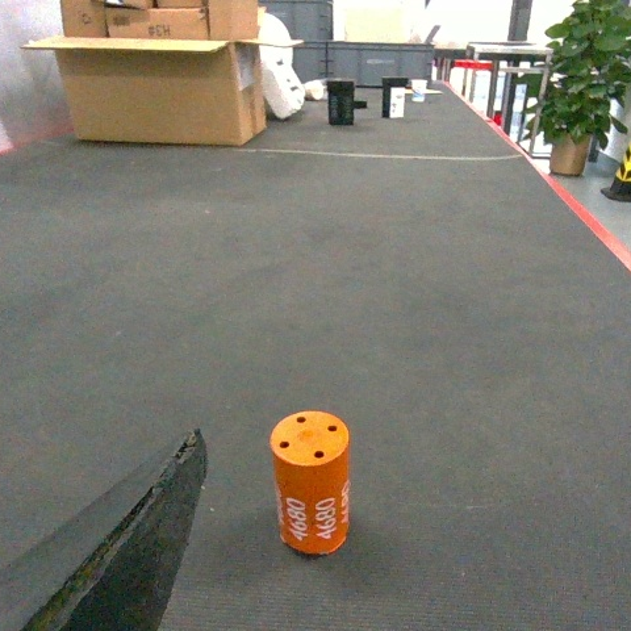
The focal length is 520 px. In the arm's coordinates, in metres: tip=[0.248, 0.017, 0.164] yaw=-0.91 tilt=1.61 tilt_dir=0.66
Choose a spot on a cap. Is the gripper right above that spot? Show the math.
Cap: pixel (310, 483)
Where the gripper would land: below the image
Error right in the image ≈ -0.033 m
Error up in the image ≈ 0.136 m
Image right, in the arm's axes = (cos(yaw), sin(yaw)) = (cos(-0.91), sin(-0.91)) = (0.614, -0.790)
Image up, in the arm's axes = (-sin(yaw), cos(yaw)) = (0.790, 0.614)
Move = error right × image right + error up × image up = -0.033 × (0.614, -0.790) + 0.136 × (0.790, 0.614) = (0.087, 0.110) m
New position = tip + move = (0.248, 0.017) + (0.087, 0.110) = (0.335, 0.127) m
Distance to move = √(0.087² + 0.110²) = 0.140 m
Lined up (within 0.02 m)? 0.140 ≥ 0.02, so no
